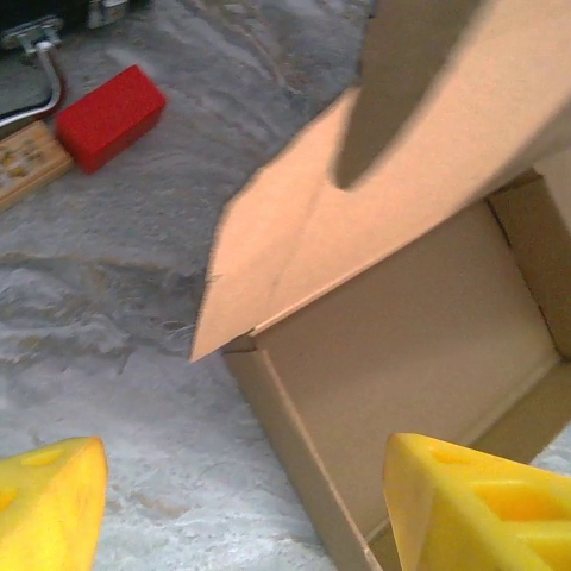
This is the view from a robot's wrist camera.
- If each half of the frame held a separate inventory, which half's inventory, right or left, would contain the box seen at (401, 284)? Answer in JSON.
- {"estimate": "right"}
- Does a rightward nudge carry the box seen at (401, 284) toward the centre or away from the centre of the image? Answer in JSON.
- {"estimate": "away from the centre"}
